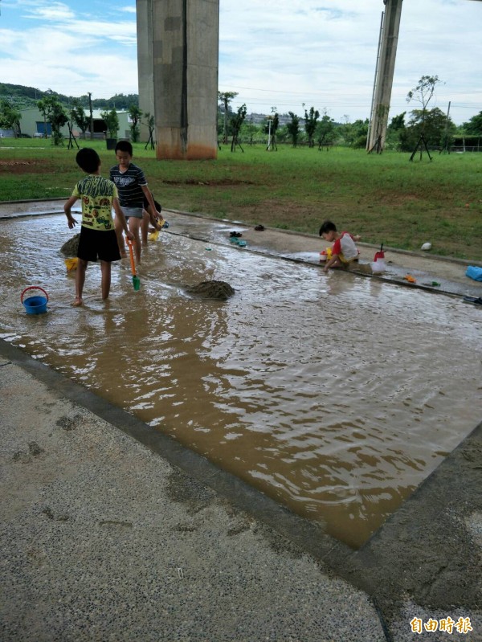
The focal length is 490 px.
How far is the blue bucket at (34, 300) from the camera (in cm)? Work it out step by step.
Endpoints: (34, 285), (34, 315)
Physical size ≈ 29.9 cm
Apparent size = 315 - 285 = 30 px
Distance = focal length * physical size / apparent size = 490 * 29.9 / 30 = 488.4 cm
